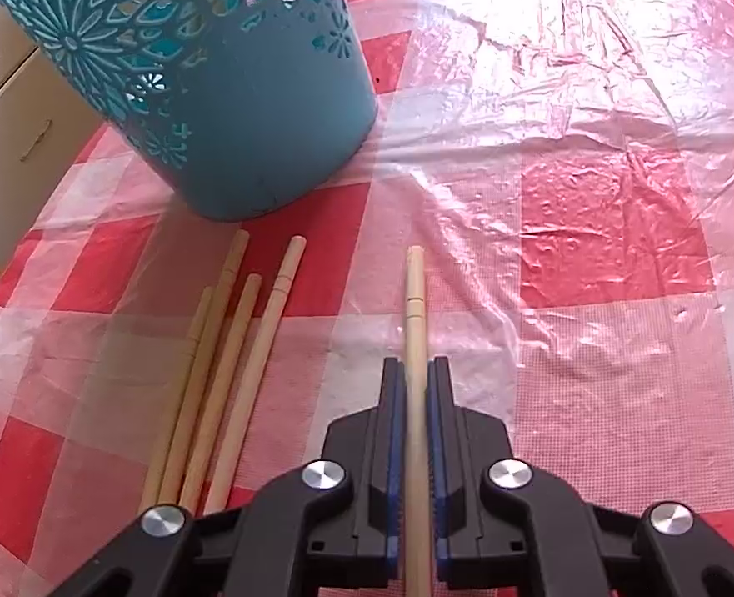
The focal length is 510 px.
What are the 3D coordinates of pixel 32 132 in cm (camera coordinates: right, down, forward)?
(-87.4, -39.4, 106.0)

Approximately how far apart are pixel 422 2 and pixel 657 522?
0.910 feet

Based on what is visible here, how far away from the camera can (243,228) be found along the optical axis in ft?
0.656

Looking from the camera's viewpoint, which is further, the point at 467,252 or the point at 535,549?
the point at 467,252

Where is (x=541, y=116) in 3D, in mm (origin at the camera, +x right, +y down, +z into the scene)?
(63, -66, 170)

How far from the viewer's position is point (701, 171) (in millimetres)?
131

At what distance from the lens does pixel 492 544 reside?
0.227 ft

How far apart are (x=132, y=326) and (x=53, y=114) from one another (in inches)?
50.30

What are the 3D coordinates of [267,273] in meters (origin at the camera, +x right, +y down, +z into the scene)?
(-0.035, -0.008, 0.180)

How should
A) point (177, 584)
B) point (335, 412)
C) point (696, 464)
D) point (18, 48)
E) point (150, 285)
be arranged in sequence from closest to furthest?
point (177, 584) < point (696, 464) < point (335, 412) < point (150, 285) < point (18, 48)

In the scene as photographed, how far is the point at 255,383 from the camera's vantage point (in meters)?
0.153

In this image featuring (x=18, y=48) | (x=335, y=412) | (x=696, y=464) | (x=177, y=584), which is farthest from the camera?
(x=18, y=48)

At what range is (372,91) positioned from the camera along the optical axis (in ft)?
0.675

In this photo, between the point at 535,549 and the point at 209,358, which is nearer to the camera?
the point at 535,549

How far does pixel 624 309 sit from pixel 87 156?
1.103 ft

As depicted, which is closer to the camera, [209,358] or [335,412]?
[335,412]

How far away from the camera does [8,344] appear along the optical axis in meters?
0.225

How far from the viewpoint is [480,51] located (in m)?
0.206

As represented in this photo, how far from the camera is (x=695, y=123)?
0.140 m

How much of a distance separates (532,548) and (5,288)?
1.037 ft

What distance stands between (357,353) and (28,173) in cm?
129.7

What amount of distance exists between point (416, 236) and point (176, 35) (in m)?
0.099

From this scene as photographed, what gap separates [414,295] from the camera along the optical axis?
145 millimetres
